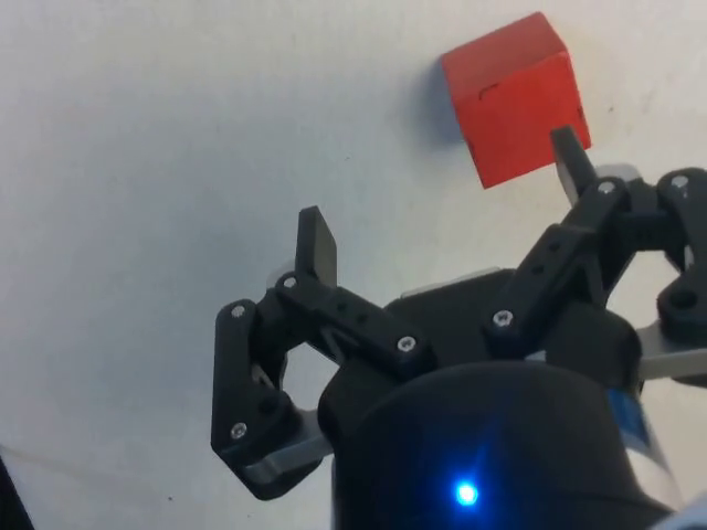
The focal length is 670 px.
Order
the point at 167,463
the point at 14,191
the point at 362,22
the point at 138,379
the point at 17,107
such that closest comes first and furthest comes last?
1. the point at 362,22
2. the point at 17,107
3. the point at 14,191
4. the point at 138,379
5. the point at 167,463

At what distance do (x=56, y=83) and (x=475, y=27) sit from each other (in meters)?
0.20

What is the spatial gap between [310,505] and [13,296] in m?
0.28

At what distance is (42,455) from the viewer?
0.51 m

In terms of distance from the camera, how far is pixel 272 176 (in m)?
0.36

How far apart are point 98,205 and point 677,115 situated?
0.31 meters

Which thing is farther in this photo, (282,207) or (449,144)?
(282,207)

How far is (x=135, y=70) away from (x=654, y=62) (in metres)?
0.25

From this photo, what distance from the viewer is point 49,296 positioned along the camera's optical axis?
41.4 cm

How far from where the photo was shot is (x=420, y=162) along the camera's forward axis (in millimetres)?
358

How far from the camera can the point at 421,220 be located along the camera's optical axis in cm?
37.9

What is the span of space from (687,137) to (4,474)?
1.721 feet

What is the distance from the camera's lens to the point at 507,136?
292mm

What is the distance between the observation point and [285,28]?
1.036 feet

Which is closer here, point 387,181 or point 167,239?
point 387,181

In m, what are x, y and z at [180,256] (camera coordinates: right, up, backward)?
(-0.103, 0.012, -0.395)

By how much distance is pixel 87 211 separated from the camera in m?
0.38

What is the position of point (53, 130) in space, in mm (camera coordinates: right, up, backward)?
(-155, 75, -347)

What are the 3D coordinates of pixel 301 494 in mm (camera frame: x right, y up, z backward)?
(-44, -174, -539)

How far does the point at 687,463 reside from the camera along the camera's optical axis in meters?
0.51

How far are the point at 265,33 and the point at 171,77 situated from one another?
0.05 m

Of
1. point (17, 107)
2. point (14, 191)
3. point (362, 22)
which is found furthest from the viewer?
point (14, 191)

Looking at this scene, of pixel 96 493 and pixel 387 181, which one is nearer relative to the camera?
pixel 387 181
